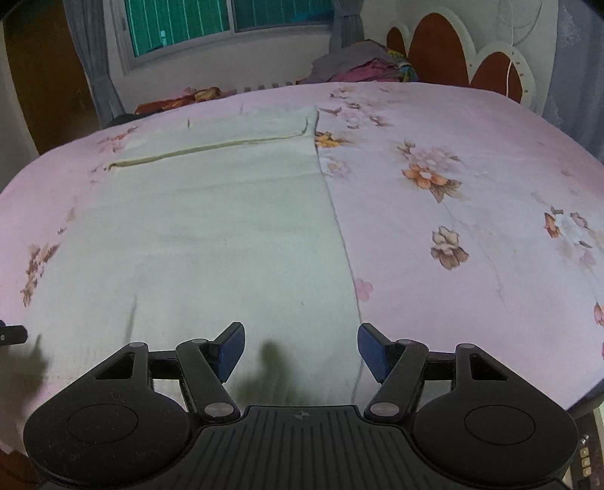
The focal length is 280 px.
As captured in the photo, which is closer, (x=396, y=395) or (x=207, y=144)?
(x=396, y=395)

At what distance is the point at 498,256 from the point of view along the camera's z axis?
0.760 ft

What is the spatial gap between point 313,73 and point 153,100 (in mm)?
1229

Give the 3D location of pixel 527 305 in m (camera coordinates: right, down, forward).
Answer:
(0.208, 0.042, 0.190)

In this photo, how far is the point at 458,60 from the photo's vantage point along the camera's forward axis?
940mm

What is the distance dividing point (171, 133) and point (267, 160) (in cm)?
29.1

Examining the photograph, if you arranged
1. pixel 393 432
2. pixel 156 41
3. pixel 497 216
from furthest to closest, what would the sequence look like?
pixel 156 41 > pixel 497 216 > pixel 393 432

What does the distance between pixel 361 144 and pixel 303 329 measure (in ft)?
1.04

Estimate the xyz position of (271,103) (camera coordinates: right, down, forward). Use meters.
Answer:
(-0.061, -0.361, 0.570)

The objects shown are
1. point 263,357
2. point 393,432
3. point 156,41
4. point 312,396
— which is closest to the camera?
point 393,432

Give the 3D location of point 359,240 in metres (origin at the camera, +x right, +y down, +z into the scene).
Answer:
(0.057, -0.019, 0.258)

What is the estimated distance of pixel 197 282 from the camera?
0.23 metres

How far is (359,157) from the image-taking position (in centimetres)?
36.8

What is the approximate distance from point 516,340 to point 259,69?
2.18 meters

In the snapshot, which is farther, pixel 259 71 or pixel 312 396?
pixel 259 71

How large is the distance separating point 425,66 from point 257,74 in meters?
1.19

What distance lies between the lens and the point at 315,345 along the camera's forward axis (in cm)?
19.1

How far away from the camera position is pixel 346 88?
2.061ft

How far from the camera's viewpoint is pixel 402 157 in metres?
0.37

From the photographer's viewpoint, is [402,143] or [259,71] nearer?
[402,143]

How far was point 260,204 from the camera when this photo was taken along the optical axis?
303 mm

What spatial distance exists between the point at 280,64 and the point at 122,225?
78.22 inches

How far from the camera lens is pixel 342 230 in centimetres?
26.7
